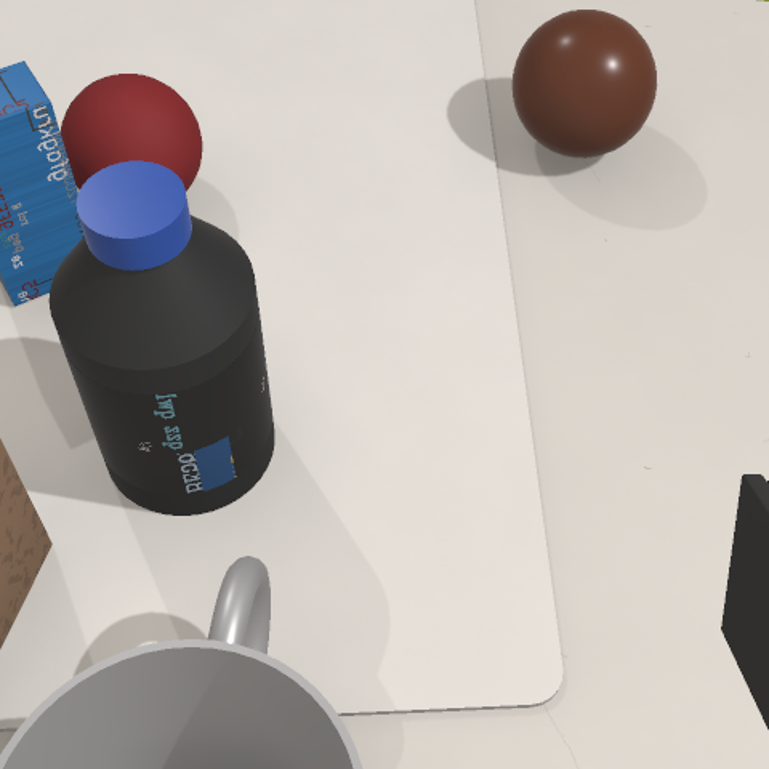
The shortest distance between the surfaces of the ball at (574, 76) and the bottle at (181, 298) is 6.6 in.
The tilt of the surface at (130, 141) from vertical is 44 deg.
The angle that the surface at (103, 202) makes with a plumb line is 90 deg.
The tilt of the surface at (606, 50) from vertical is 66 deg.
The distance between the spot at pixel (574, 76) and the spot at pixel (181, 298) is 8.6 in.
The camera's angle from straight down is 35 deg.
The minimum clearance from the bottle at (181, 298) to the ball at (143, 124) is 2.8 in.
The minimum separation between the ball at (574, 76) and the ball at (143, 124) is 5.4 in.
